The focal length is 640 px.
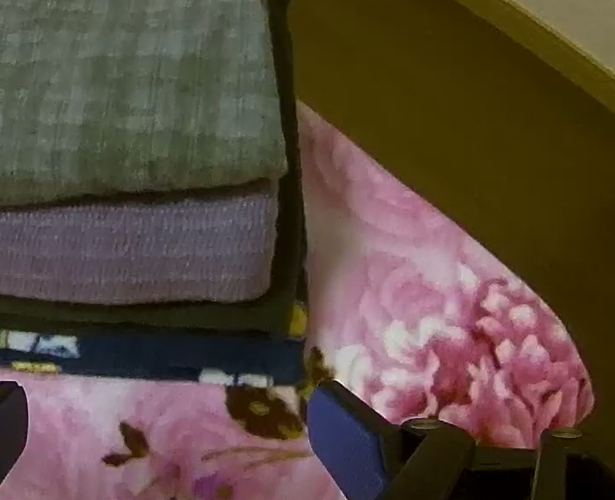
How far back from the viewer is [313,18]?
3.889 feet

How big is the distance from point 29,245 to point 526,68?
3.700 ft

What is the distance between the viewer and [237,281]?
0.890ft

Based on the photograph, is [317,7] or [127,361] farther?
[317,7]

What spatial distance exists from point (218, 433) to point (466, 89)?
3.118 ft

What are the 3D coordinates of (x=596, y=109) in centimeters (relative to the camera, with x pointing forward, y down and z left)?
(115.1, -26.1, -57.3)

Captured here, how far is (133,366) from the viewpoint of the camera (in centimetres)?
34.0

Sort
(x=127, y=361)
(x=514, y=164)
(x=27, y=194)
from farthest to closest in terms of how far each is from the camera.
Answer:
(x=514, y=164) > (x=127, y=361) > (x=27, y=194)

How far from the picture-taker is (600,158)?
1.106 meters

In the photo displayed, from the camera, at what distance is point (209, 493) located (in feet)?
1.090

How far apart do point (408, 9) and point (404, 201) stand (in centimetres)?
91.8

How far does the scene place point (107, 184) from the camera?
236 millimetres

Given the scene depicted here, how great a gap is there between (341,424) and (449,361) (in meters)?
0.271

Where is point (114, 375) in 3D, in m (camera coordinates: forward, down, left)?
(0.353, 0.072, 0.108)

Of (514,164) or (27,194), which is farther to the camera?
(514,164)

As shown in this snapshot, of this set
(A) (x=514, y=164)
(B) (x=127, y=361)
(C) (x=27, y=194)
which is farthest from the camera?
(A) (x=514, y=164)

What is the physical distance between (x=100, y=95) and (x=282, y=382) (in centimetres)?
19.2

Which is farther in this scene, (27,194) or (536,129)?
(536,129)

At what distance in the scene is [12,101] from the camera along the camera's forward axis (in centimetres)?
23.0

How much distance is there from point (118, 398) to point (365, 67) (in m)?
0.920

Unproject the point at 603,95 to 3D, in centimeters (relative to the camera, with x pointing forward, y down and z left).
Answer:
(112.6, -28.4, -57.9)

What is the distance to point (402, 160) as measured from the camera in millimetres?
1069

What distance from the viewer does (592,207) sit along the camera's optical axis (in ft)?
3.484
